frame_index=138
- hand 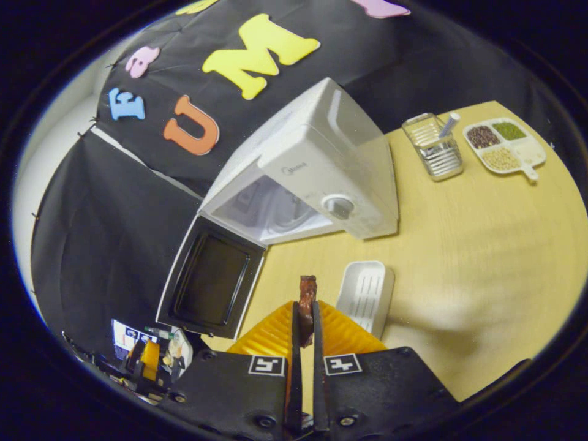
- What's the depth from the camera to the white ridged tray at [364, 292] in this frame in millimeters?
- 296 millimeters
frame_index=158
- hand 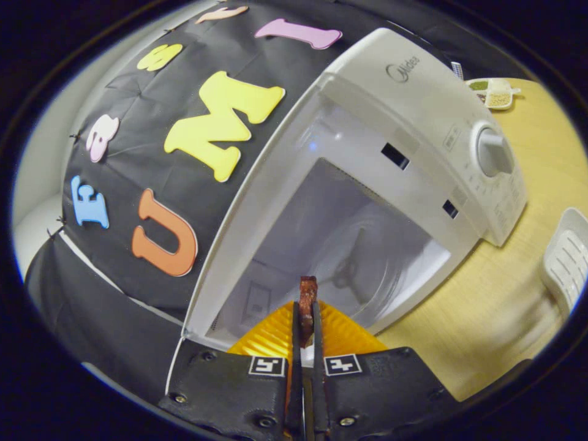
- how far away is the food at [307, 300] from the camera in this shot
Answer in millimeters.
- 127 millimeters
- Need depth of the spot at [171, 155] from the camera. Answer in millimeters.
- 544 millimeters
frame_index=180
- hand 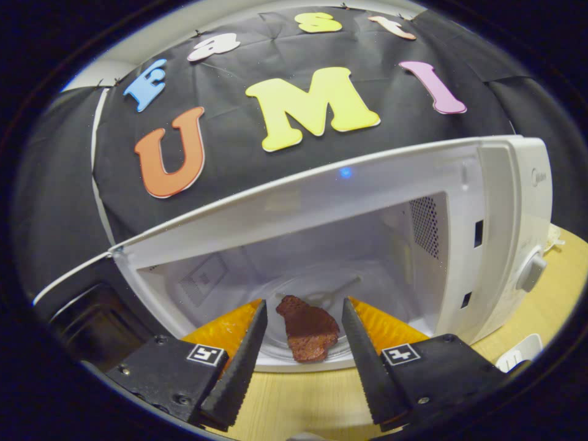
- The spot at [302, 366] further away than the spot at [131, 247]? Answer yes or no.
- yes
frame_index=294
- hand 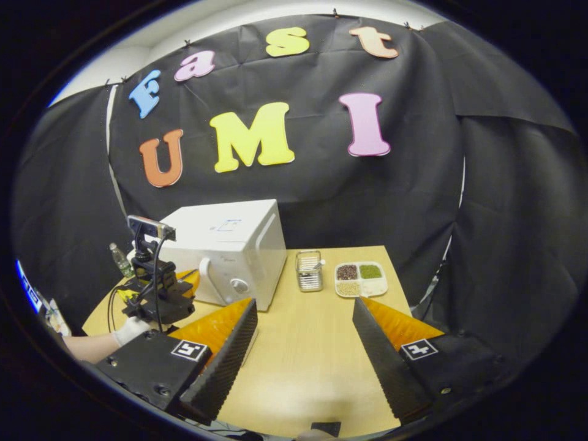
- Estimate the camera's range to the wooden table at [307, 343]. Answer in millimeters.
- 401 millimeters
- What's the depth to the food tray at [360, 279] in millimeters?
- 589 millimeters
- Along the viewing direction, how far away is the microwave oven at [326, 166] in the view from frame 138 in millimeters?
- 222 millimeters
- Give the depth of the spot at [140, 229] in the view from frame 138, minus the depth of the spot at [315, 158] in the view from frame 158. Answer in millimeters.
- 802 millimeters
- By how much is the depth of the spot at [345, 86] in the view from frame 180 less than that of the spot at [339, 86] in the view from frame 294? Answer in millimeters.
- 123 millimeters
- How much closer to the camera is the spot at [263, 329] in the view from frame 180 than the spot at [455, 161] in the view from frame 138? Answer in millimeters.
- 143 millimeters
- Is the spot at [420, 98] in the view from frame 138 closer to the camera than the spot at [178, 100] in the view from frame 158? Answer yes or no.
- yes
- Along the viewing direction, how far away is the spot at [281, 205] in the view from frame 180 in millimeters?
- 111 millimeters
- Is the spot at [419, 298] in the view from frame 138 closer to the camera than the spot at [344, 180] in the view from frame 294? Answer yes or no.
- yes
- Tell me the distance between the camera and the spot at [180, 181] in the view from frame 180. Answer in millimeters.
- 573 millimeters
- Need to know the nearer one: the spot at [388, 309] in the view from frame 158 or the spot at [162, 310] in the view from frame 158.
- the spot at [388, 309] in the view from frame 158
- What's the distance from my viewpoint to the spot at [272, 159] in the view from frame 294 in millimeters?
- 796 millimeters
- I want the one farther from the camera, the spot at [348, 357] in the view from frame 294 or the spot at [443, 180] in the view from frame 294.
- the spot at [443, 180] in the view from frame 294
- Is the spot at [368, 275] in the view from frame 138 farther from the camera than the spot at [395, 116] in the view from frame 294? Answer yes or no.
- no
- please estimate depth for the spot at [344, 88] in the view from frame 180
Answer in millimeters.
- 489 millimeters
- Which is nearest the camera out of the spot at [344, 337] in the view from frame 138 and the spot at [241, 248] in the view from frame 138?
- the spot at [344, 337] in the view from frame 138
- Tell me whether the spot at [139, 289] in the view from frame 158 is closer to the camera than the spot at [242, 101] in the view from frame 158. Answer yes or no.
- no
